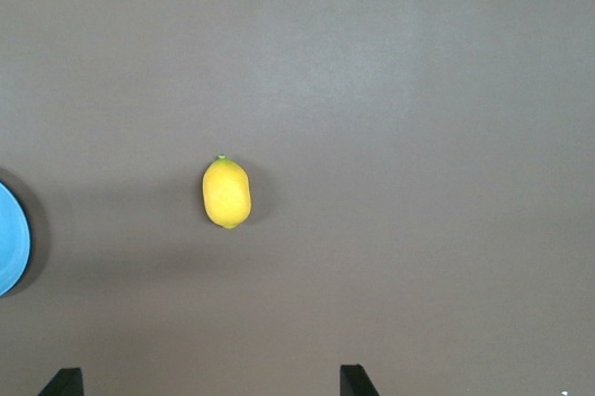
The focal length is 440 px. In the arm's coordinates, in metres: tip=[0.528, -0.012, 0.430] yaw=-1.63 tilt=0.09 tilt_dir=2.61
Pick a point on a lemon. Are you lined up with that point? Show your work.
Lemon: at (228, 197)
Where the gripper would land: (242, 200)
Offset right in the image ≈ -0.017 m
Offset up in the image ≈ 0.004 m
Image right, in the arm's axes = (cos(yaw), sin(yaw)) = (cos(-1.63), sin(-1.63)) = (-0.059, -0.998)
Image up, in the arm's axes = (-sin(yaw), cos(yaw)) = (0.998, -0.059)
Move = offset right × image right + offset up × image up = -0.017 × (-0.059, -0.998) + 0.004 × (0.998, -0.059) = (0.005, 0.017) m
Target = tip + move = (0.528, -0.012) + (0.005, 0.017) = (0.533, 0.005) m
Distance to move = √(0.005² + 0.017²) = 0.018 m
Lined up (within 0.02 m)? 0.018 < 0.02, so yes
